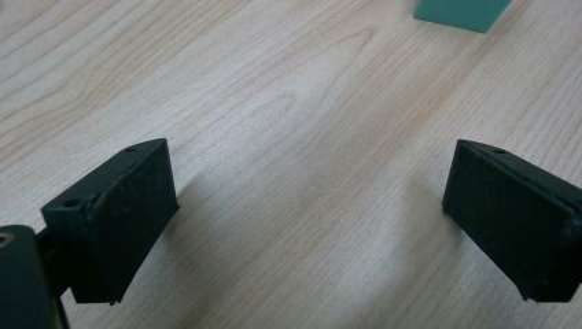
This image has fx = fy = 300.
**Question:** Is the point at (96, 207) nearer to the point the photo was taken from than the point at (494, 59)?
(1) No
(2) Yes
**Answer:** (2)

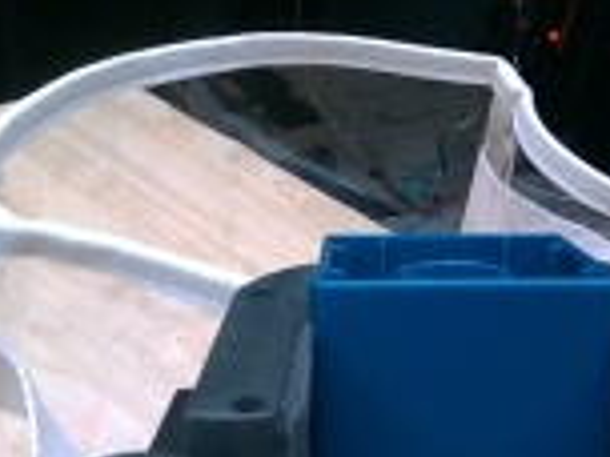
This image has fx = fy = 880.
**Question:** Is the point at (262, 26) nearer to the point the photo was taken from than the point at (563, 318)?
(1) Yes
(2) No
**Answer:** (2)

